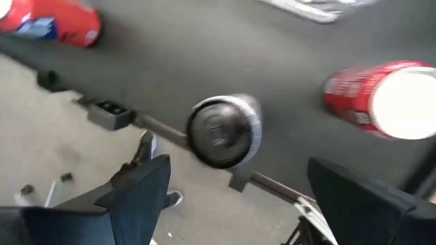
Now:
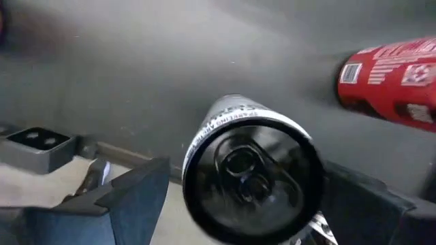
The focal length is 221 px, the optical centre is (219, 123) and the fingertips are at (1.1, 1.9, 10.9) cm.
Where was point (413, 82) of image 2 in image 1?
[351, 94]
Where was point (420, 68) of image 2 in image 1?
[356, 85]
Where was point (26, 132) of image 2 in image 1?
[103, 103]
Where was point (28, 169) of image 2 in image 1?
[102, 125]
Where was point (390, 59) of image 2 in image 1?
[348, 77]
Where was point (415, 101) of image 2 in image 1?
[351, 108]
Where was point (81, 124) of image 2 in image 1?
[136, 102]
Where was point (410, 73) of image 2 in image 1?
[351, 88]
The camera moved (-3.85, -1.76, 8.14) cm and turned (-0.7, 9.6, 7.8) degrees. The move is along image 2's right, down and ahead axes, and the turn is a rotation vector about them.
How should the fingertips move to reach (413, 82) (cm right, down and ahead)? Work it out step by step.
In image 1: (351, 94)
Lens distortion: small
With the camera's turn undone = (351, 94) rotated by (0.7, -9.6, -7.8) degrees = (300, 80)
Disparity in x = 300 - 413 = -113 px
Pixels from centre = 300 - 219 = 81 px
Depth = (focal length · move right - pixels from centre · move ahead) / disparity = (221 · (-3.85) - 81 · 8.14) / (-113) = (-850.85 - 659.34) / (-113) = -1510.19 / (-113) = 13.4 cm
Right of the camera = (x - centre x) · depth / focal length = (413 - 219) · 13.4 / 221 = 11.8 cm
Down from the camera = (y - centre y) · depth / focal length = (82 - 123) · 13.4 / 221 = -2.5 cm
Offset = (right, down, depth) - fingertips = (11.8, -2.5, 13.4) - (1.1, 1.9, 10.9) = (10.7, -4.4, 2.5) cm
Would closing now pinch that exact spot? no
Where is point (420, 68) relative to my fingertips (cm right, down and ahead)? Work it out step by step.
In image 1: (356, 85)
Lens distortion: small
With the camera's turn undone = (356, 85) rotated by (0.7, -9.6, -7.8) degrees = (304, 71)
Disparity in x = 304 - 420 = -116 px
Pixels from centre = 304 - 219 = 85 px
Depth = (focal length · move right - pixels from centre · move ahead) / disparity = (221 · (-3.85) - 85 · 8.14) / (-116) = (-850.85 - 691.9) / (-116) = -1542.75 / (-116) = 13.3 cm
Right of the camera ≈ 12.3 cm
Down from the camera ≈ -3.4 cm
Offset = (right, down, depth) - fingertips = (12.3, -3.4, 13.3) - (1.1, 1.9, 10.9) = (11.2, -5.3, 2.4) cm
Would closing now pinch that exact spot? no
